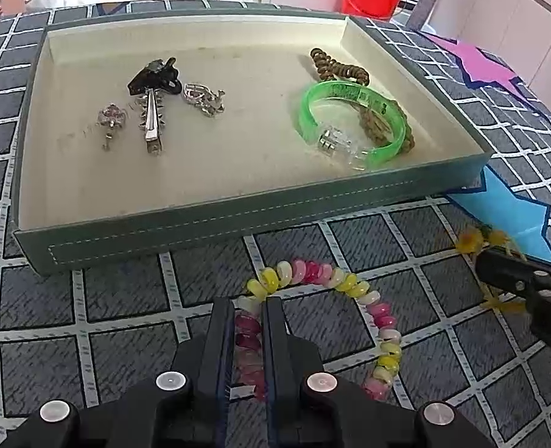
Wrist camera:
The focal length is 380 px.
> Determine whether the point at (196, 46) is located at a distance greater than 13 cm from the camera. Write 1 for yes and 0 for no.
1
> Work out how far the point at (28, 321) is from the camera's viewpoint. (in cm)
13.5 cm
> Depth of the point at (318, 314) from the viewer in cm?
17.1 cm
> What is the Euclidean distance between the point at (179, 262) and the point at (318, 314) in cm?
6.9 cm
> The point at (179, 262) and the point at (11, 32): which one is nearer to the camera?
the point at (179, 262)
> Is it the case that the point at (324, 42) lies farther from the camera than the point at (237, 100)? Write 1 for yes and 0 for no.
1
